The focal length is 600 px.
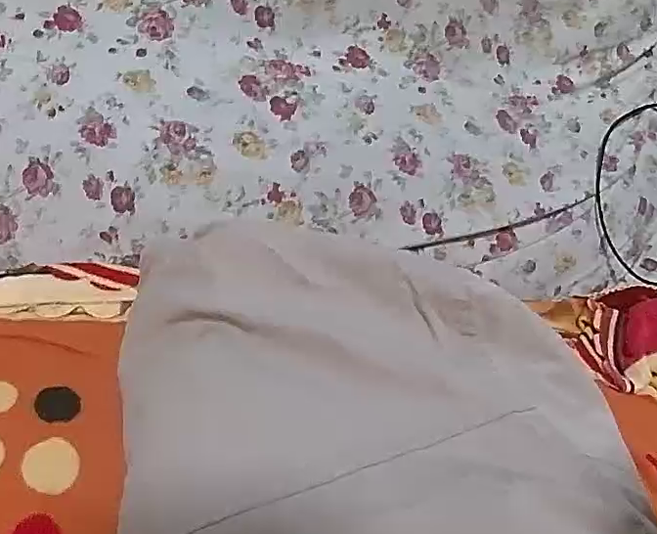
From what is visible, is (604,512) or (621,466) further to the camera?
(621,466)

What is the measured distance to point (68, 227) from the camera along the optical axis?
434 millimetres

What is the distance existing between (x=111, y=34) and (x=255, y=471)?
411mm

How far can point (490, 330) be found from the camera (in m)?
0.276

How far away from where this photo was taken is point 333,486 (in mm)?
186

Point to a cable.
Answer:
(599, 189)

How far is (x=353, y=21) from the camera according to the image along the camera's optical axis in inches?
21.71

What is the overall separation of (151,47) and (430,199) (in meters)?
0.269

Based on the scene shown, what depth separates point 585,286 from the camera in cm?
61.0

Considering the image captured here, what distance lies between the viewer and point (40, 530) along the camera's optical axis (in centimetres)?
20.9

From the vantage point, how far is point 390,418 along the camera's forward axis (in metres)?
0.218

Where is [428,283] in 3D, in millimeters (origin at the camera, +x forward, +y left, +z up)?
(283, -48, -6)

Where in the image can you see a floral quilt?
(109, 72)

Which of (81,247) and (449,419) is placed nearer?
(449,419)

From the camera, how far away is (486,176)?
559mm

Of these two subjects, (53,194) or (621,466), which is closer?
(621,466)

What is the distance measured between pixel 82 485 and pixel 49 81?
339mm

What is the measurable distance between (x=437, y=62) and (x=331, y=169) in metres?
0.186

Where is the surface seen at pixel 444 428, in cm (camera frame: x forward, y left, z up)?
(21.9, -4.6, -5.7)
